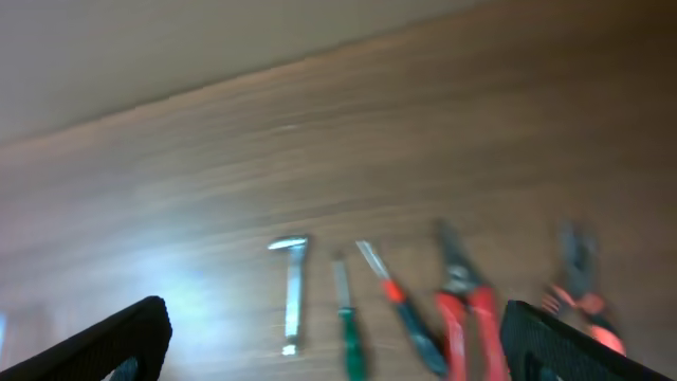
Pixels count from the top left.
If the green screwdriver seen at (347, 316) shifted slightly right in the frame, would the horizontal distance between the green screwdriver seen at (347, 316) and the pliers seen at (582, 296) shrink?
Answer:
Yes
If this shot were displayed mirrored, like a selfie preview, is the green screwdriver seen at (347, 316) on the left or right of the red cutters seen at (483, 304)?
Answer:
Right
If the arm on the image's right takes whichever of the two is further right, which does it take, the red cutters seen at (483, 304) or the L-wrench seen at (293, 296)?
Answer:
The red cutters
If a scanner swept across the photo starting from its right edge, which would it reach first, the L-wrench seen at (293, 296) or the pliers seen at (582, 296)?
Answer:
The pliers
